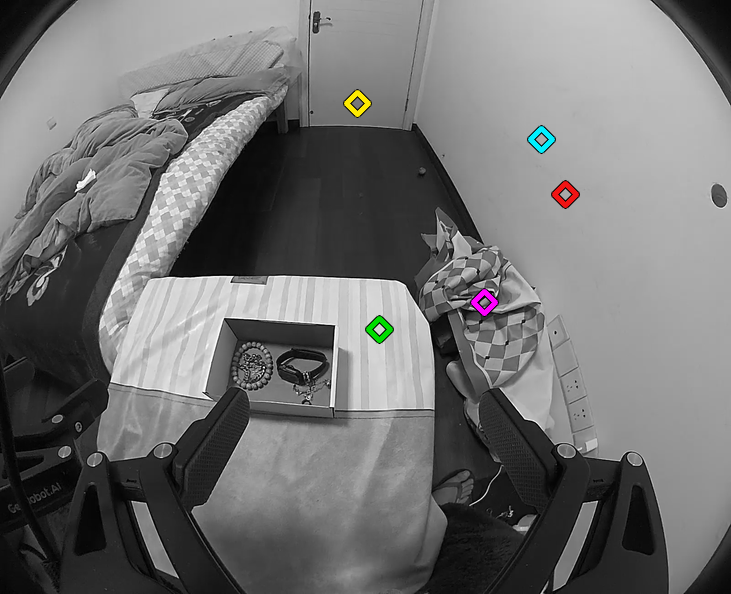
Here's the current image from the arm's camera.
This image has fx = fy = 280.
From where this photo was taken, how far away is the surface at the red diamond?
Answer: Approximately 24 inches.
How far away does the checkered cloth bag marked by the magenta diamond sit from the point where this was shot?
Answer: The checkered cloth bag marked by the magenta diamond sits about 30 inches away.
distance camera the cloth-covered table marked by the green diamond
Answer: That's 18 inches.
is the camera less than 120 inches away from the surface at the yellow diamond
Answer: Yes.
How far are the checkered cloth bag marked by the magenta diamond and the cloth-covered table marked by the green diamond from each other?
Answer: It comes to 17 inches.
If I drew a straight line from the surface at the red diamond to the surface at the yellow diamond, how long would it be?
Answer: That's roughly 72 inches.
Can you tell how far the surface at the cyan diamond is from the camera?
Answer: It's about 26 inches away.
